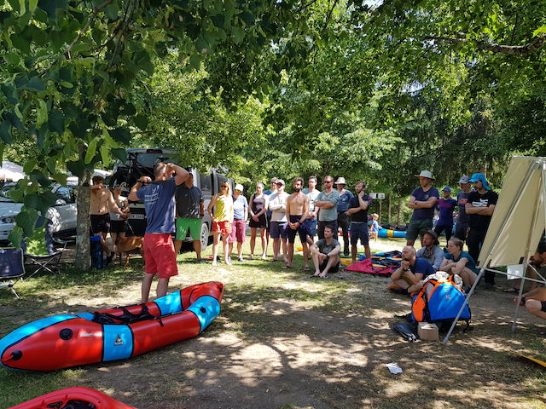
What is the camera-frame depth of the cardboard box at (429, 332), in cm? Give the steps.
Edge pixels: (417, 331), (438, 331)
Real span across the line of sight ≈ 24.2 cm
Apparent span = 438 - 417 = 21 px
Focal length ≈ 400 px
Distance from the camera = focal length * real span / apparent span = 400 * 24.2 / 21 = 461.0 cm
